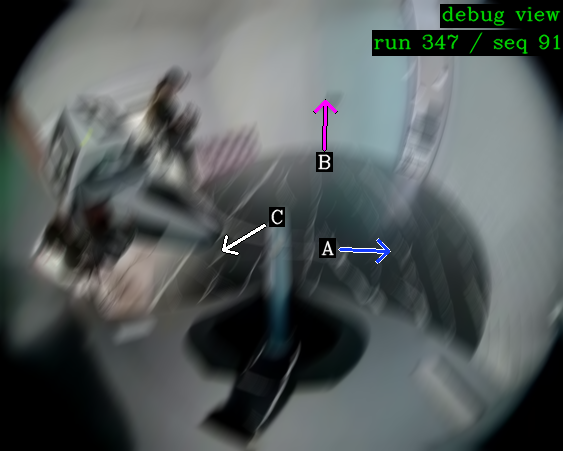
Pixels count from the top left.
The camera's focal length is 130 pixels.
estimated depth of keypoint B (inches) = 44.5
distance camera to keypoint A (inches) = 6.6
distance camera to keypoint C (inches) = 8.1
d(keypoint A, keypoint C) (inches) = 10.3
